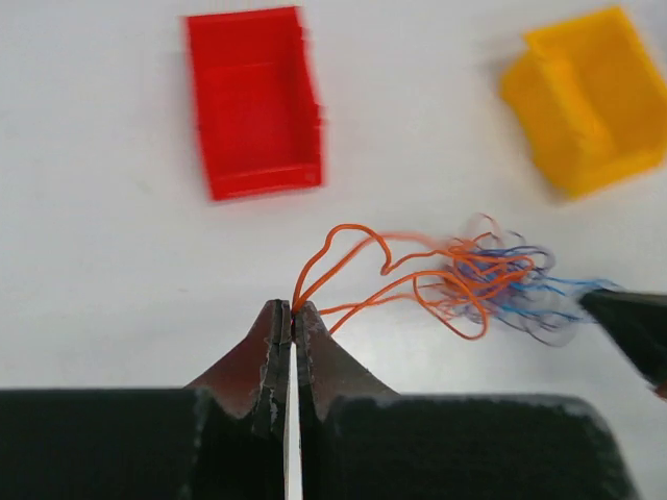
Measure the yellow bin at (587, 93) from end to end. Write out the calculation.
Actual size ≈ 17.9 cm
Endpoints: (553, 25), (627, 176)
Apparent size = √((627 − 553)² + (176 − 25)²) = 168 px
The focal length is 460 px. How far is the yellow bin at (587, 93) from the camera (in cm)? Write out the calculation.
Depth = focal length × actual size / apparent size = 460 × 17.9 / 168 = 49.0 cm
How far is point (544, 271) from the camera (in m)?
0.493
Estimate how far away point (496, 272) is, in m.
0.490
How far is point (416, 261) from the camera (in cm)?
49.3
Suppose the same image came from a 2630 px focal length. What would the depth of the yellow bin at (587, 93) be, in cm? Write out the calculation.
Depth = focal length × actual size / apparent size = 2630 × 17.9 / 168 = 280.2 cm
